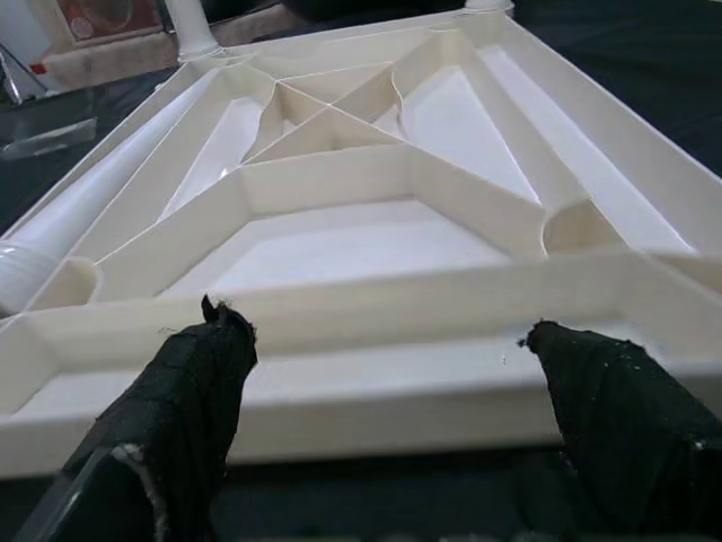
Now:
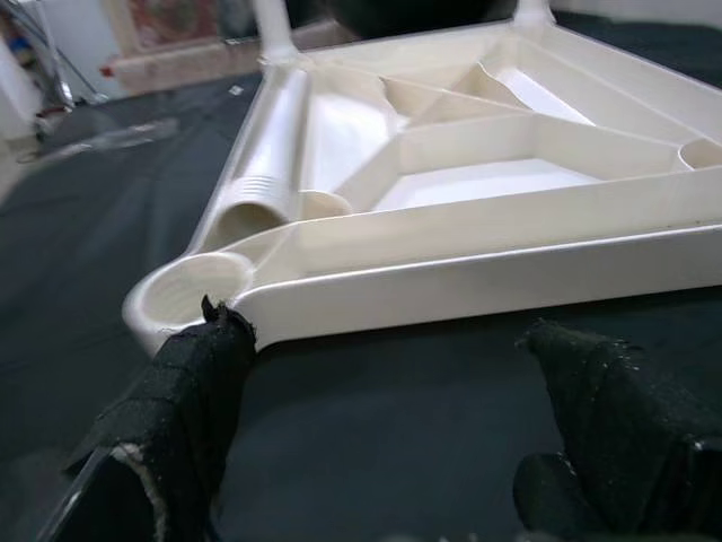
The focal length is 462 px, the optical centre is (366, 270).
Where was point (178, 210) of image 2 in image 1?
hidden
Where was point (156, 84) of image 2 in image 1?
[94, 79]
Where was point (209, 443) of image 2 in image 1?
on the gripper
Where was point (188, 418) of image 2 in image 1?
on the gripper
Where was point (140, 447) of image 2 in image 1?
on the gripper
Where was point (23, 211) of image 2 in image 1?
out of view
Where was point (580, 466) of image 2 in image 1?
on the gripper
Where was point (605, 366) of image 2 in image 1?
on the gripper
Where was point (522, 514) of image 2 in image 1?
on the gripper
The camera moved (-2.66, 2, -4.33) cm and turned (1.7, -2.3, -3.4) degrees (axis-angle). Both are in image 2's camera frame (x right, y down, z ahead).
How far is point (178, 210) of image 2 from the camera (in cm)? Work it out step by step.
In image 1: hidden, so can't triangulate
Depth: about 35.8 cm
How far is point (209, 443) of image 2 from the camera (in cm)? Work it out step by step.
In image 1: it moves with the camera, so can't triangulate
Depth: about 7.6 cm
